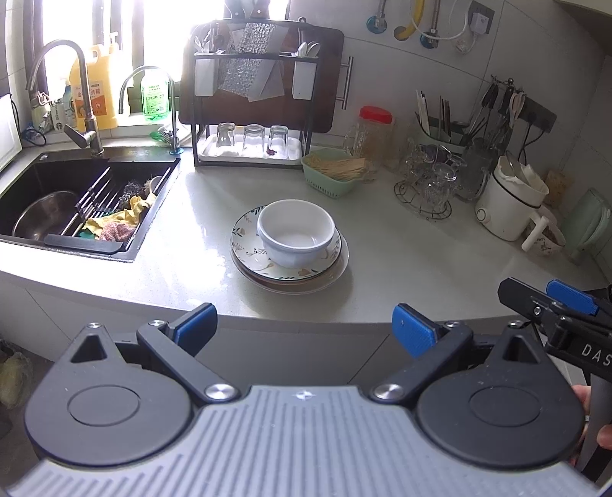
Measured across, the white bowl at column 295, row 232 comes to 12 centimeters.
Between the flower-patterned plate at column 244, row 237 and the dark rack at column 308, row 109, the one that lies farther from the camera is the dark rack.
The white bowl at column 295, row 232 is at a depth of 50 centimeters.
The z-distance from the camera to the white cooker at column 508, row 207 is 59 centimeters.
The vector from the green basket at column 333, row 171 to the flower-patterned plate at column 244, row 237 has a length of 27 centimeters.
